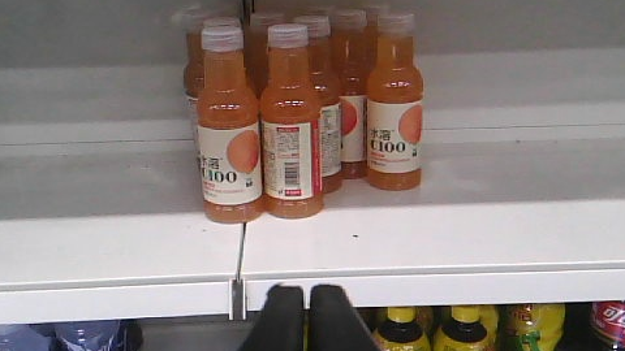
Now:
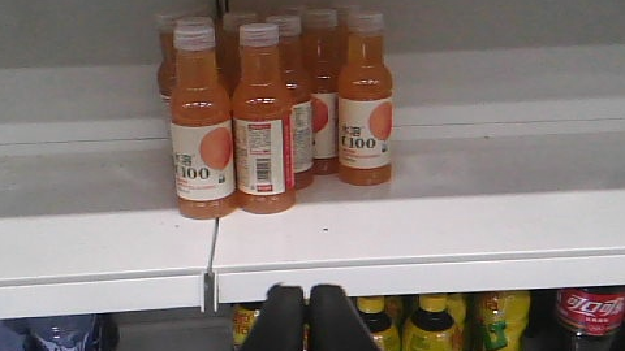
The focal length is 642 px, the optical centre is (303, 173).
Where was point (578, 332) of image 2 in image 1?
[615, 344]
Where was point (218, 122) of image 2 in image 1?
[245, 125]
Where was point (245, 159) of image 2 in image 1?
[273, 162]
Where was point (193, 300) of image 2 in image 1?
[221, 308]
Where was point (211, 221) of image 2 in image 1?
[238, 226]
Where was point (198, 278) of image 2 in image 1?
[226, 285]
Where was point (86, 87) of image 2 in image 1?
[113, 88]
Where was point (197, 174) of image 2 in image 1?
[224, 178]
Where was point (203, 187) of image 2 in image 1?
[230, 191]
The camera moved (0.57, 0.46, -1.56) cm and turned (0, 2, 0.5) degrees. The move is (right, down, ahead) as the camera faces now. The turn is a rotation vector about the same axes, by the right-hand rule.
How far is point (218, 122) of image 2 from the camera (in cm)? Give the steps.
In image 1: (245, 125)
Lens distortion: small
Corrected for the turn = (245, 125) rotated by (0, -2, -0.5) degrees = (222, 125)
Shift in x = 222 - 218 = 4 px, too small to triangulate
Depth by eye ≈ 65.0 cm
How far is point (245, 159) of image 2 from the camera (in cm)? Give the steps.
In image 1: (273, 162)
Lens distortion: small
Corrected for the turn = (273, 162) rotated by (0, -2, -0.5) degrees = (250, 162)
Shift in x = 250 - 245 = 5 px, too small to triangulate
Depth by eye ≈ 67.4 cm
